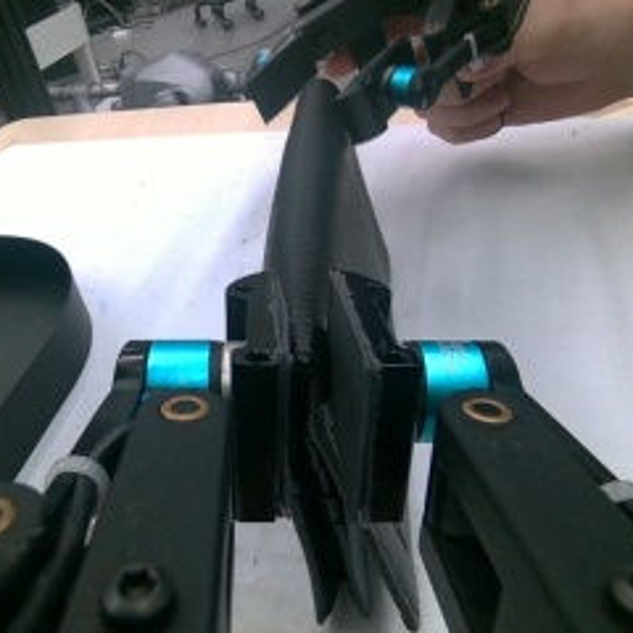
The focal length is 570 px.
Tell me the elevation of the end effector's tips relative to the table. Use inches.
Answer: 3.8
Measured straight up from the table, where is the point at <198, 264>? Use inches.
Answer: 0.0
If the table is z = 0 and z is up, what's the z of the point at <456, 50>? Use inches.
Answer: 3.9
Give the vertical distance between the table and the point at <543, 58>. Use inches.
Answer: 2.9
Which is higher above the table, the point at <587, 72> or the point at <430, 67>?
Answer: point at <430, 67>
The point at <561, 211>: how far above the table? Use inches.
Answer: 0.0
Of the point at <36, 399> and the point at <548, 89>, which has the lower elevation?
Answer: point at <36, 399>
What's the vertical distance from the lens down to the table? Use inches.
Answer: 7.0
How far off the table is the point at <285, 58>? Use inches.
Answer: 3.7
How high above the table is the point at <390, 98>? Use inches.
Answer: 3.5
